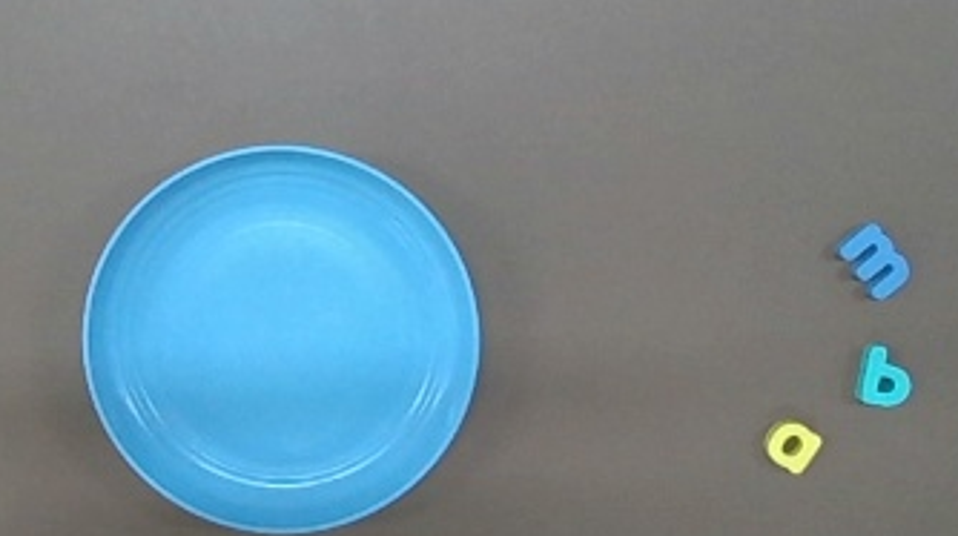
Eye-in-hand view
Estimate the blue plate at (282, 333)'s real width, not how big it looks in the image. Use inches.
Answer:
7.7in
Camera distance of the blue plate at (282, 333) in inches?
Answer:
22.6in
